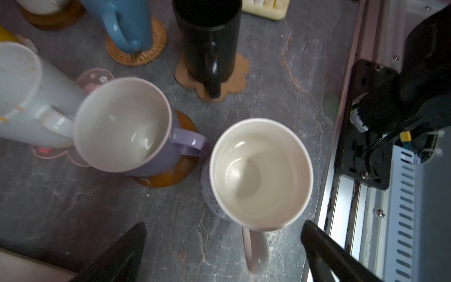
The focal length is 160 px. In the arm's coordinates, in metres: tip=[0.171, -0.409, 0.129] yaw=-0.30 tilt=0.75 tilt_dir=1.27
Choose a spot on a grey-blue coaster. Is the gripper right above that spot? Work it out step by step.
Grey-blue coaster: pixel (207, 195)
Spot straight below the gripper: (221, 208)
Error right in the image ≈ -0.020 m
Error up in the image ≈ 0.016 m
Image right, in the arm's axes = (cos(yaw), sin(yaw)) = (cos(-0.30), sin(-0.30)) = (0.955, -0.296)
Image up, in the arm's axes = (-sin(yaw), cos(yaw)) = (0.296, 0.955)
Move = error right · image right + error up · image up = -0.020 · (0.955, -0.296) + 0.016 · (0.296, 0.955) = (-0.014, 0.021) m
New position = tip + move = (0.171, -0.409) + (-0.014, 0.021) = (0.157, -0.388) m
Distance to move = √((-0.014)² + 0.021²) = 0.025 m
Lined up (within 0.02 m)? 0.025 ≥ 0.02, so no
